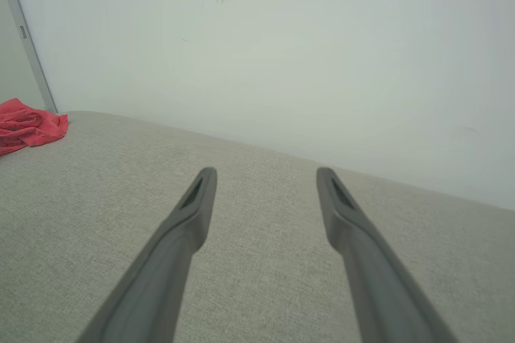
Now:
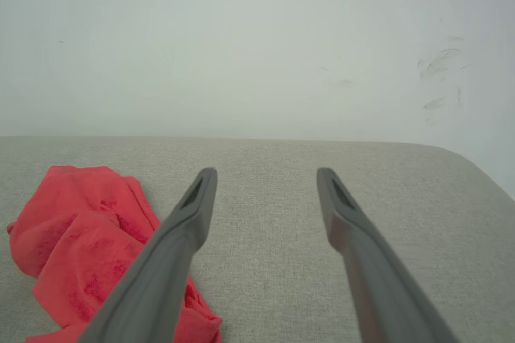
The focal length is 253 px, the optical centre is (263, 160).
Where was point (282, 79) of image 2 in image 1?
[393, 112]
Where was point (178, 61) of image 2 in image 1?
[287, 75]
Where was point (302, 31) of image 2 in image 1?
[430, 67]
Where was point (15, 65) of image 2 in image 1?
[138, 53]
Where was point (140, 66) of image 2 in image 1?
[249, 74]
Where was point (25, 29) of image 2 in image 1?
[155, 23]
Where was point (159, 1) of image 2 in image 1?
[285, 15]
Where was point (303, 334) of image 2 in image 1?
out of view
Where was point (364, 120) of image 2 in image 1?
[476, 175]
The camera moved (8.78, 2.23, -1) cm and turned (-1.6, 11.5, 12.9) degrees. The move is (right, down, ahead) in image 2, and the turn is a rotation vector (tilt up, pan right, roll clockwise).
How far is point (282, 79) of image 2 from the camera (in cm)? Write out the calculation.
Match in image 1: (393, 112)
Lens distortion: small
With the camera's turn undone = (393, 112) rotated by (1.6, -11.5, -12.9) degrees = (322, 88)
Parallax in x = 322 - 282 = 40 px
Pixels from centre = 322 - 263 = 59 px
Depth = (focal length * move right - pixels from centre * move ahead) / parallax = (253 * 8.78 - 59 * (-1)) / 40 = (2221.34 - (-59)) / 40 = 2280.34 / 40 = 57.0 cm
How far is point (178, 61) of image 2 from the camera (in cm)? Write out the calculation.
Match in image 1: (287, 75)
Lens distortion: small
With the camera's turn undone = (287, 75) rotated by (1.6, -11.5, -12.9) degrees = (216, 69)
Parallax in x = 216 - 178 = 38 px
Pixels from centre = 216 - 263 = -47 px
Depth = (focal length * move right - pixels from centre * move ahead) / parallax = (253 * 8.78 - (-47) * (-1)) / 38 = (2221.34 - 47) / 38 = 2174.34 / 38 = 57.2 cm
